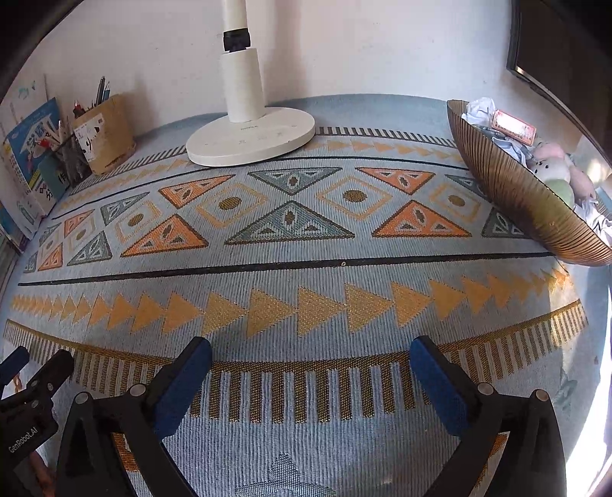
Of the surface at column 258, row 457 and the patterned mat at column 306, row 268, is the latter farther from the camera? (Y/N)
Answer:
Y
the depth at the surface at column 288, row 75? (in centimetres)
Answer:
~25.8 centimetres
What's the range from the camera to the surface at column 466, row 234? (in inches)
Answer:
~6.2 inches
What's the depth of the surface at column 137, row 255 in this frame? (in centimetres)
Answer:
~15.2 centimetres
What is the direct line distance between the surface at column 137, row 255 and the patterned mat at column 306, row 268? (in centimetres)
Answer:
~13.6 centimetres
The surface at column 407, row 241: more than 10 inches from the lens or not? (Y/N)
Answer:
N
